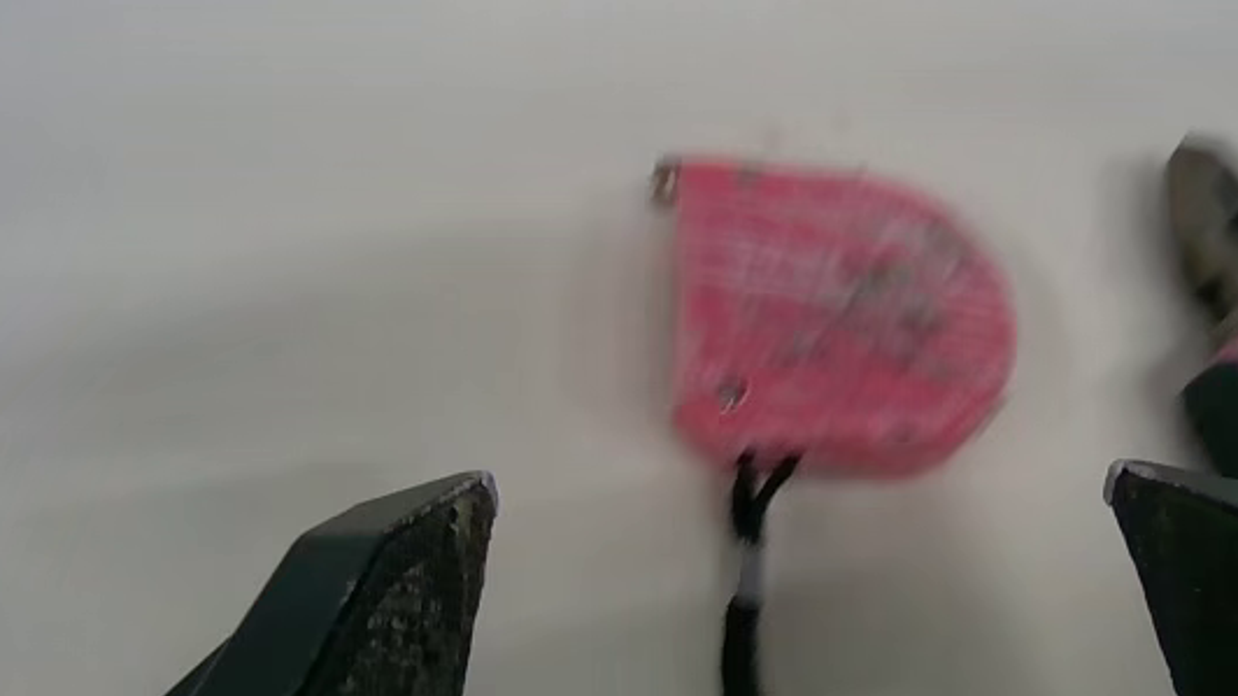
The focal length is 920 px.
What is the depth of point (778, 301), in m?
0.148
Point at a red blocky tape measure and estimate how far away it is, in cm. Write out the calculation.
Position in the image: (845, 322)
Endpoints: (677, 306), (1013, 338)
Size in pixels = √((1013 - 677)² + (338 - 306)²) = 338 px
Real size ≈ 5.5 cm
Depth = focal length · real size / size in pixels = 920 · 5.5 / 338 = 15.0 cm
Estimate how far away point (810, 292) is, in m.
0.149
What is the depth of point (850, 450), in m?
0.137
